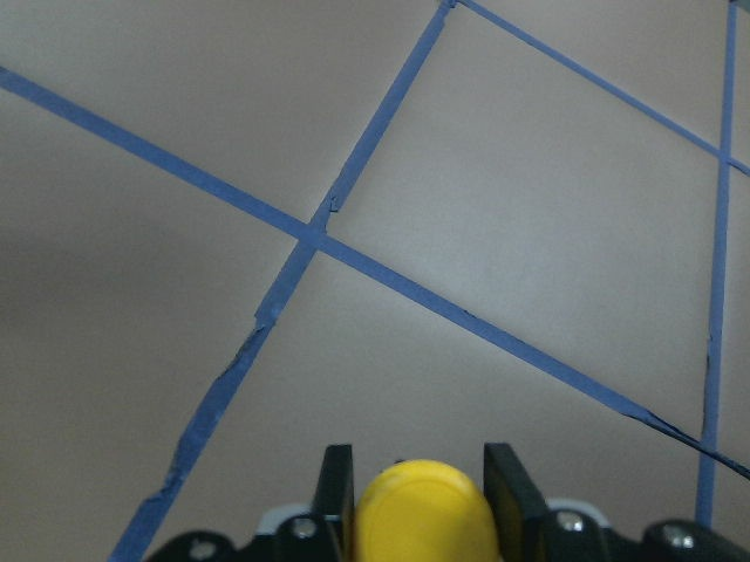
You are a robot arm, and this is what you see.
Measured from the fingertips, the yellow button located at (x=423, y=512) is 3.5 cm away.
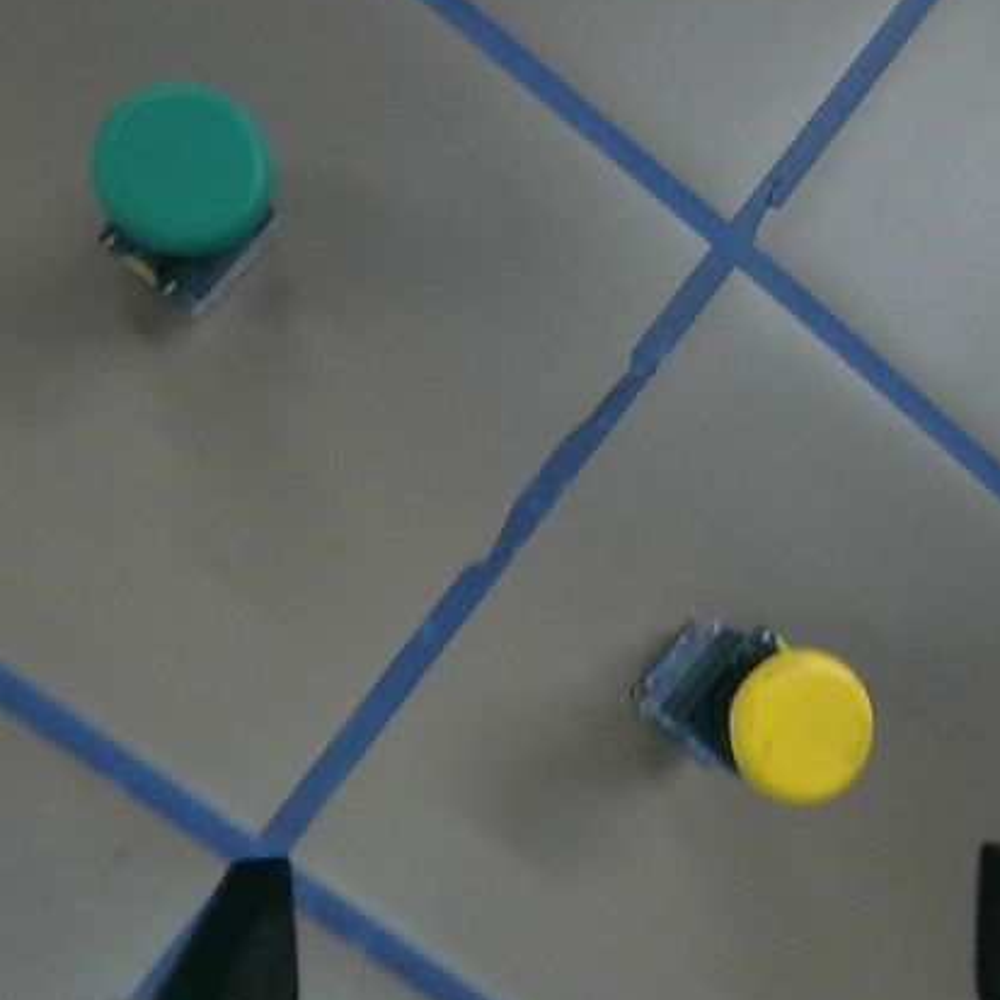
Measured from the fingertips, the cap located at (x=182, y=161) is 17.5 cm away.
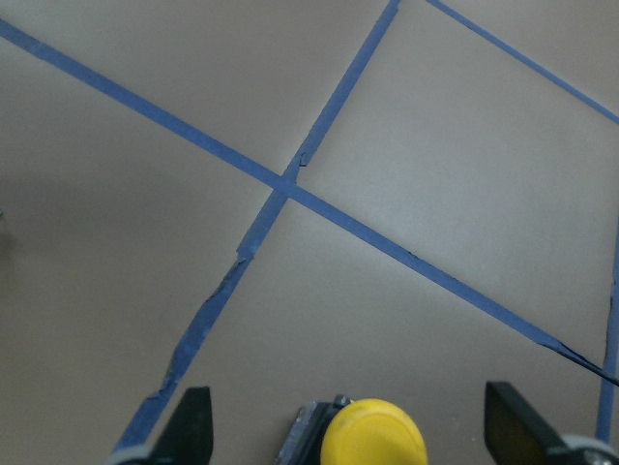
Measured from the fingertips, the yellow button located at (x=370, y=431) is 1.6 cm away.
